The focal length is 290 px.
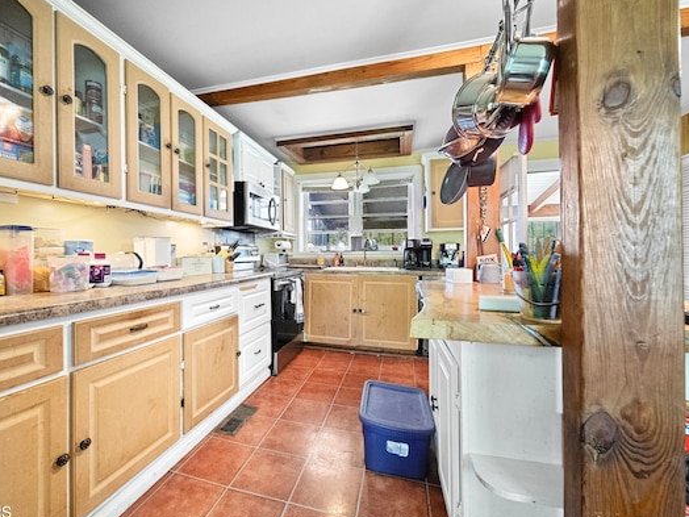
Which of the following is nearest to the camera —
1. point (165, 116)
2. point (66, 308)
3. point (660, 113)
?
point (660, 113)

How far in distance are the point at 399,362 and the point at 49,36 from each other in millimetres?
3354

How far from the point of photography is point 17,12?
1.05 m

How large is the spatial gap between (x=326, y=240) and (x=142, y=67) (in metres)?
2.94

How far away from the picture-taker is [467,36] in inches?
78.3

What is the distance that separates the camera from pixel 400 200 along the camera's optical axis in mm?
4112

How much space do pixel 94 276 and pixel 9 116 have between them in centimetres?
74

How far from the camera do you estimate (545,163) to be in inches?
153

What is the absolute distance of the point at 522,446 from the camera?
2.97ft

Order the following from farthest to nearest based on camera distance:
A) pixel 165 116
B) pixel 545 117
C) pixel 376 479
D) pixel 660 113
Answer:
1. pixel 545 117
2. pixel 165 116
3. pixel 376 479
4. pixel 660 113

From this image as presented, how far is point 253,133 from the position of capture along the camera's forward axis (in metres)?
3.24

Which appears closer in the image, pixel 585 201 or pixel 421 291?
pixel 585 201

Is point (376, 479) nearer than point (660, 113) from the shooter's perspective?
No

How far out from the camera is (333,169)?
414cm

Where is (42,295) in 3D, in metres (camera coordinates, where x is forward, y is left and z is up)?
(1.06, 1.26, -0.15)

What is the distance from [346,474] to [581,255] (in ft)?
4.73

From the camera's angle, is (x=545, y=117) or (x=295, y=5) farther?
(x=545, y=117)

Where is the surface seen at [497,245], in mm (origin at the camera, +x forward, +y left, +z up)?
(2182, -1057, 91)

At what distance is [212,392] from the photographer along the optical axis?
5.53ft

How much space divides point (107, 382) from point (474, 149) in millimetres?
1889

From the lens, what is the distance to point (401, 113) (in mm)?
2947

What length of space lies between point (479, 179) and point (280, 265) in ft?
7.78

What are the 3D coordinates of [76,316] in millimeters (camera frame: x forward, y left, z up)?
(950, 983, -213)
